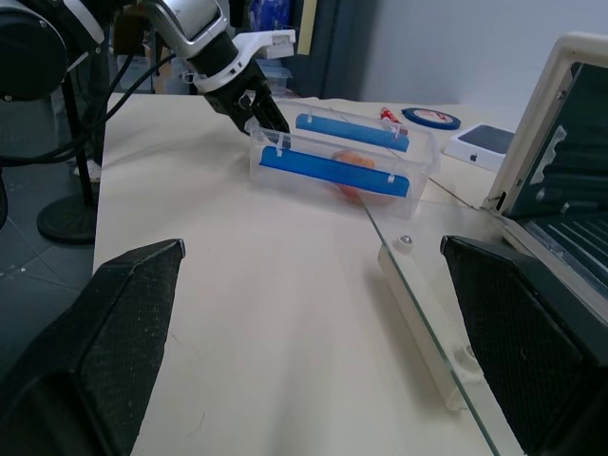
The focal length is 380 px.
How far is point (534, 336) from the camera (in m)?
0.065
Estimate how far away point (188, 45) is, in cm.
33.9
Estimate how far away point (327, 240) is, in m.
0.338
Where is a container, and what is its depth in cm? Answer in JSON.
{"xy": [338, 156], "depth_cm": 36.3}
